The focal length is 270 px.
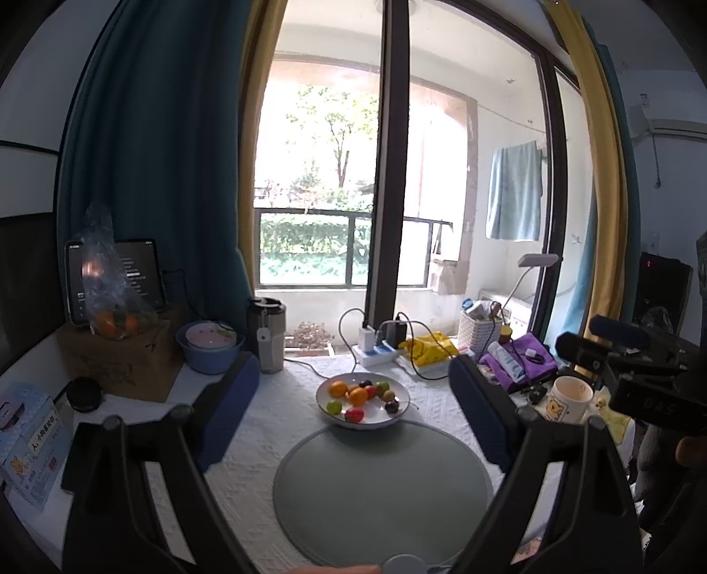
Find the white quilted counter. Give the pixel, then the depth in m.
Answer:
(274, 424), 0.418 m

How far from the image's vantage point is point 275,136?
172.2 cm

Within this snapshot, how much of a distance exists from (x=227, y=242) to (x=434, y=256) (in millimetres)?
2202

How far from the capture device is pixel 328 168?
1915 millimetres

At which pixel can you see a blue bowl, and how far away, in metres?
[210, 358], 0.494 metres

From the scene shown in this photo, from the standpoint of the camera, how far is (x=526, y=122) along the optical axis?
6.075 feet

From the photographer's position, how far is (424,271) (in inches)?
97.97

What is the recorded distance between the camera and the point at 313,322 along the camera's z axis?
6.805ft

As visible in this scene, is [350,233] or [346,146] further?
[350,233]

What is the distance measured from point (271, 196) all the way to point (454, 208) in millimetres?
1595

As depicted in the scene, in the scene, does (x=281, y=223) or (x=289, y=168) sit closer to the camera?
(x=289, y=168)

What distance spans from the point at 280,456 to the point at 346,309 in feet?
6.070

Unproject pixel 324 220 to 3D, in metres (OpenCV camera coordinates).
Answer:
(-0.217, -0.507, 2.096)

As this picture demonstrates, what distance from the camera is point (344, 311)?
2.180m

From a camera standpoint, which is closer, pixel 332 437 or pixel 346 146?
pixel 332 437

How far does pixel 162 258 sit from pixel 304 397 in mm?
467

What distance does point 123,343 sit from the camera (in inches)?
13.46

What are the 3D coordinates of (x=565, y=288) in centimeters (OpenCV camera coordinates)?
(160.7, 2.6, 156.3)

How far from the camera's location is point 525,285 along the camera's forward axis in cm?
205.0
